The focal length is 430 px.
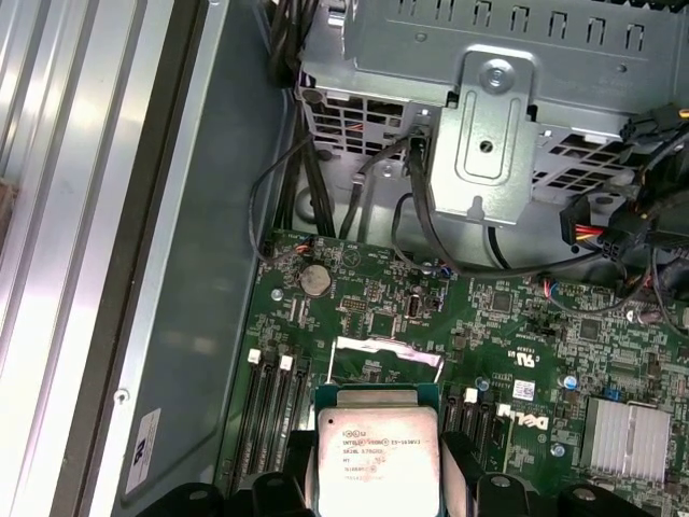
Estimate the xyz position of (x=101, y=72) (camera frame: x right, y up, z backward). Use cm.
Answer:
(-19.1, 15.2, -33.4)

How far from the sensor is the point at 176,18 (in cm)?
14.7

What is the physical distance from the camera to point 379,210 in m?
0.307

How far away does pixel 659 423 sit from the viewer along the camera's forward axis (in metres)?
0.264

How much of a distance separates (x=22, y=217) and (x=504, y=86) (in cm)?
35.1

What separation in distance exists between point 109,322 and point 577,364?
272 millimetres

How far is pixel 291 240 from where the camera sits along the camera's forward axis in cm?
29.0

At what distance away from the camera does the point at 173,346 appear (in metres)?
0.183

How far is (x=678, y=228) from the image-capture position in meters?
0.208

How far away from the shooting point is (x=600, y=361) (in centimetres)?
27.6

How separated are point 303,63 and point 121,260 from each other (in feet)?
0.463

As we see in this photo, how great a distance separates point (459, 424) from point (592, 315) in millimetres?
114

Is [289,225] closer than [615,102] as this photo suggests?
No

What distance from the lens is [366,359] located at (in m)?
0.281

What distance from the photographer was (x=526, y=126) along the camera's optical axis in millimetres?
209

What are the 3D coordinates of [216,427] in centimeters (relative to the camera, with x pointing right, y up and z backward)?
(-8.0, -10.3, -26.8)

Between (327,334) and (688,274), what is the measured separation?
24.2 cm

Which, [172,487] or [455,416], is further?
[455,416]

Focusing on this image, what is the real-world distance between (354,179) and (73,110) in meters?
0.230

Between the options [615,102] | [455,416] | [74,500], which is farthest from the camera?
[455,416]

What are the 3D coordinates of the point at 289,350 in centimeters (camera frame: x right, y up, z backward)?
(-3.6, -5.7, -28.3)

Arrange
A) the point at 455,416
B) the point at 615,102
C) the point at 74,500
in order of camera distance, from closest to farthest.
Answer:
the point at 74,500, the point at 615,102, the point at 455,416
